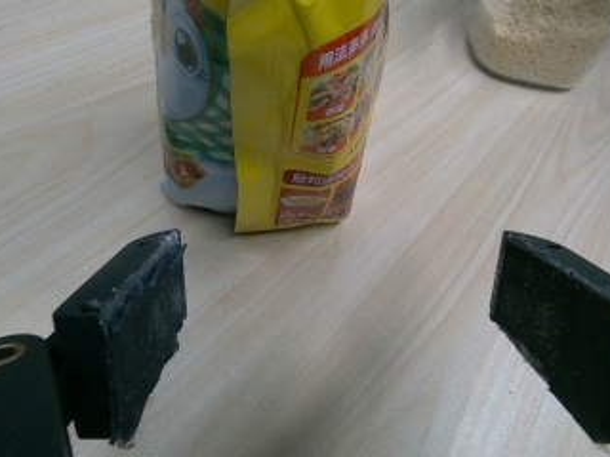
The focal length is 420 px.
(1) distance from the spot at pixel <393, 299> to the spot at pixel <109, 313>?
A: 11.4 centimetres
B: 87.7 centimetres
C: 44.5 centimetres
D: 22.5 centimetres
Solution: A
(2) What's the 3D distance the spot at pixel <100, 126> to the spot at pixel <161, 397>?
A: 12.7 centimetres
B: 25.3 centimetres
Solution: A
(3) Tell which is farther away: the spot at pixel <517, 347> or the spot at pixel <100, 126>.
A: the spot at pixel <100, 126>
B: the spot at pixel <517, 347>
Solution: A
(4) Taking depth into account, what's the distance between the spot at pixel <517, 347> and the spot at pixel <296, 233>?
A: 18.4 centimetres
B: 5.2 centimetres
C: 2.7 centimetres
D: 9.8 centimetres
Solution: D
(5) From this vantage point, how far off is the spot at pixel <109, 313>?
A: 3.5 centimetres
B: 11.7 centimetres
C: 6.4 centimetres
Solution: C
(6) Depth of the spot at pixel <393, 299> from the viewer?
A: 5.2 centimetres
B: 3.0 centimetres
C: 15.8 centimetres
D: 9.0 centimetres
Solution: C
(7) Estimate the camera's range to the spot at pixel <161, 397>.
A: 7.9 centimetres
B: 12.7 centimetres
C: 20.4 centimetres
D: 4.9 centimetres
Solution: B
